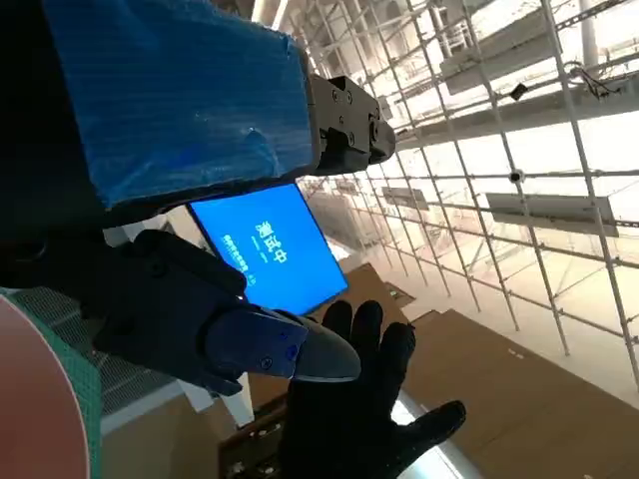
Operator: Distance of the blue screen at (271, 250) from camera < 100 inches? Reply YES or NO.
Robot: YES
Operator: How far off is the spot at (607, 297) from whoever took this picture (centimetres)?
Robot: about 268.0 centimetres
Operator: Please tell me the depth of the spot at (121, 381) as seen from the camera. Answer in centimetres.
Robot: about 130.6 centimetres
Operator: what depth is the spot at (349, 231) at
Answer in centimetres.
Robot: about 586.1 centimetres
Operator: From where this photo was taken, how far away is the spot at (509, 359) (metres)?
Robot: about 2.481 metres
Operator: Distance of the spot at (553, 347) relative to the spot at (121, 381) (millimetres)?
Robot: about 2912 millimetres
